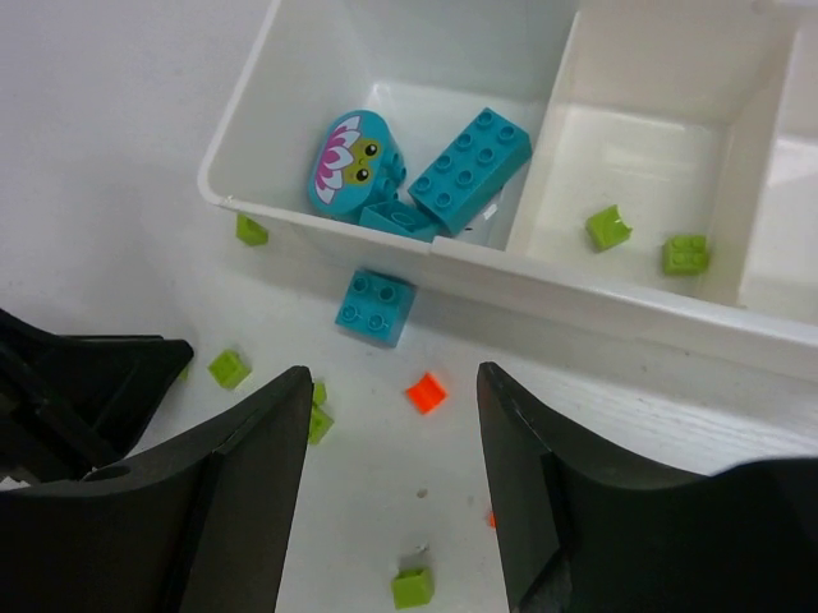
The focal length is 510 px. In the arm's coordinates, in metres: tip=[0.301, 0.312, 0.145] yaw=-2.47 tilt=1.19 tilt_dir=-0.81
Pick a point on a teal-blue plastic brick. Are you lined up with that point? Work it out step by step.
Teal-blue plastic brick: at (396, 217)
Spot straight below the gripper: (459, 416)
Offset right in the picture ≈ -0.026 m
Offset up in the picture ≈ 0.104 m
Picture right, in the arm's axes = (cos(yaw), sin(yaw)) = (cos(-2.47), sin(-2.47)) = (-0.783, -0.622)
Picture up, in the arm's axes = (-sin(yaw), cos(yaw)) = (0.622, -0.783)
Move = offset right * picture right + offset up * picture up = -0.026 * (-0.783, -0.622) + 0.104 * (0.622, -0.783) = (0.085, -0.065) m
New position = tip + move = (0.301, 0.312) + (0.085, -0.065) = (0.386, 0.247) m
Distance to move = sqrt(0.085^2 + (-0.065)^2) = 0.107 m
Lined up (within 0.02 m)? 0.107 >= 0.02, so no
